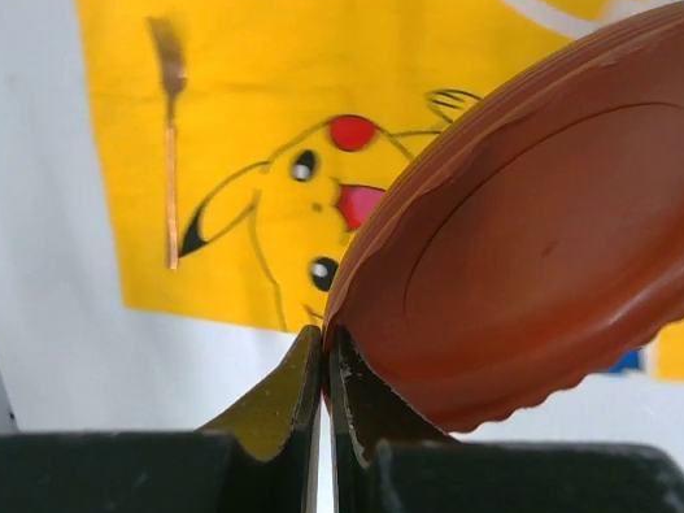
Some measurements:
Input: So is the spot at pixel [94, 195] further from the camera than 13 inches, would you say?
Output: Yes.
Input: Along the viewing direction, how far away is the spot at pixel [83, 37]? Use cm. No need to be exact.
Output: The camera is 43 centimeters from the spot at pixel [83, 37].
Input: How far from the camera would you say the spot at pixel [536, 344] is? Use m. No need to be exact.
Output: Roughly 0.19 meters.
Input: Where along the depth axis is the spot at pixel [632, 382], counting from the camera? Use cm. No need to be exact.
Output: 34 centimeters from the camera.
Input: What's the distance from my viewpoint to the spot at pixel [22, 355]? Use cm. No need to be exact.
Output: It's about 60 centimeters away.
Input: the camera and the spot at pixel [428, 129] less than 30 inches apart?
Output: Yes.
